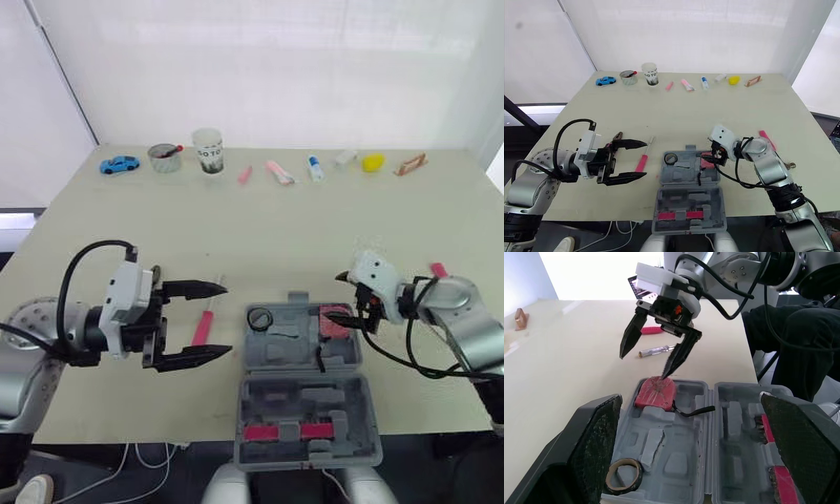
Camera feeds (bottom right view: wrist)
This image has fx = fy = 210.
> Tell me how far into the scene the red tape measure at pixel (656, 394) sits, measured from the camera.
32.5 cm
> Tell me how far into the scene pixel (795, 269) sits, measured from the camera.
29.0 cm
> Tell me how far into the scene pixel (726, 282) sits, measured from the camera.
31.4 cm
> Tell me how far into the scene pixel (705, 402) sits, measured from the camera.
30.5 cm
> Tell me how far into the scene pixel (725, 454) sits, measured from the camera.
24.5 cm
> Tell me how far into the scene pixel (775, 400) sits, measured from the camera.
9.1 cm
